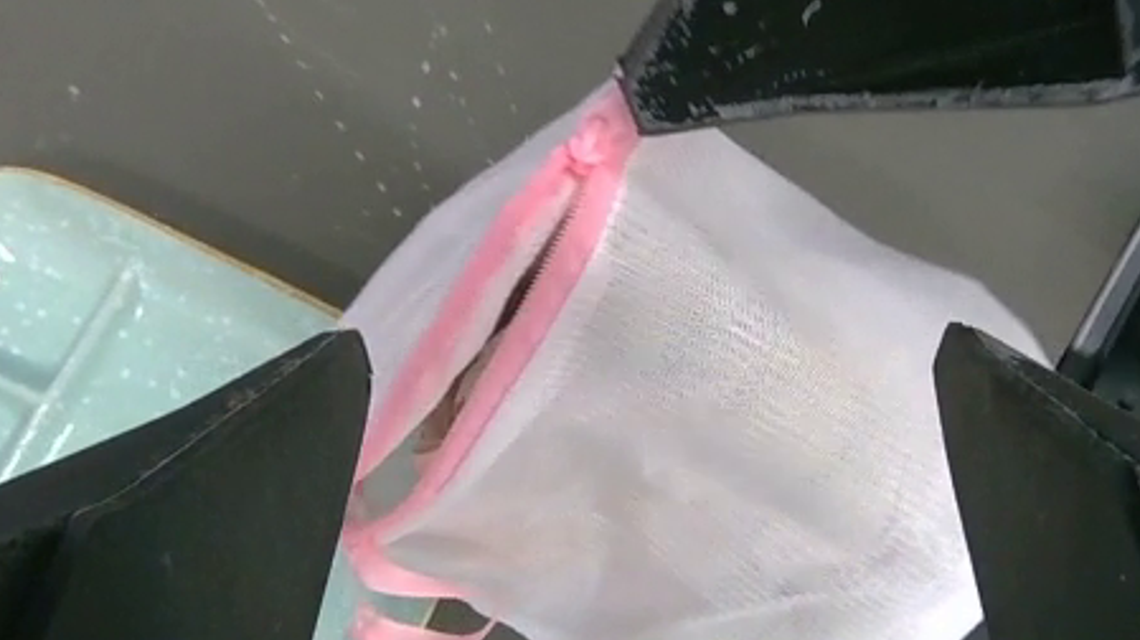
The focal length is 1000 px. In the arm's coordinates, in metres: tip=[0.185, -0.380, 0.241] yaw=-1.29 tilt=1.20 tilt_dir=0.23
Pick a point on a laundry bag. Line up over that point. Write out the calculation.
Laundry bag: at (653, 372)
Where the gripper would land: (617, 402)
Gap right in the image: about 0.007 m
Gap up in the image: about 0.005 m
Image right, in the arm's axes = (cos(yaw), sin(yaw)) = (cos(-1.29), sin(-1.29)) = (0.277, -0.961)
Image up, in the arm's axes = (-sin(yaw), cos(yaw)) = (0.961, 0.277)
Move = gap right * image right + gap up * image up = 0.007 * (0.277, -0.961) + 0.005 * (0.961, 0.277) = (0.007, -0.005) m
New position = tip + move = (0.185, -0.380) + (0.007, -0.005) = (0.192, -0.385) m
Distance to move = sqrt(0.007^2 + (-0.005)^2) = 0.009 m
Lined up before moving (within 0.02 m)? 0.009 < 0.02, so yes
